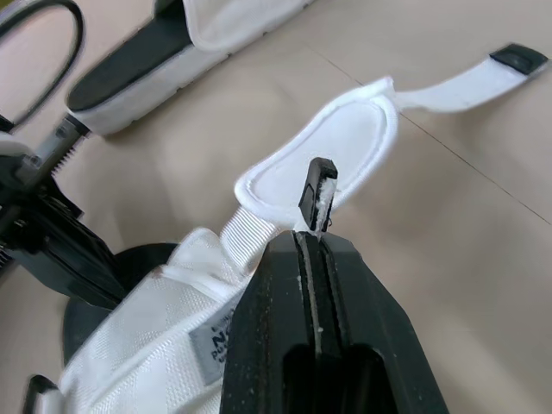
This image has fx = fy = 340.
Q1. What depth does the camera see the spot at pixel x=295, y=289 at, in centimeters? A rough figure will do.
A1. 7 cm

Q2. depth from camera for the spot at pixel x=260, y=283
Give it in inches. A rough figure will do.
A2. 3 in

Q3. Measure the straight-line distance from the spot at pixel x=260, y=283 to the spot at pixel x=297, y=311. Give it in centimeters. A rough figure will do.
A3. 1 cm

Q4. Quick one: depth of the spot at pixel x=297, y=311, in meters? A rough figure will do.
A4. 0.06 m

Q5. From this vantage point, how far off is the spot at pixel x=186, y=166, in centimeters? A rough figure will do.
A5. 24 cm

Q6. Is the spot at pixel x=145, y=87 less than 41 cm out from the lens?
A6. yes

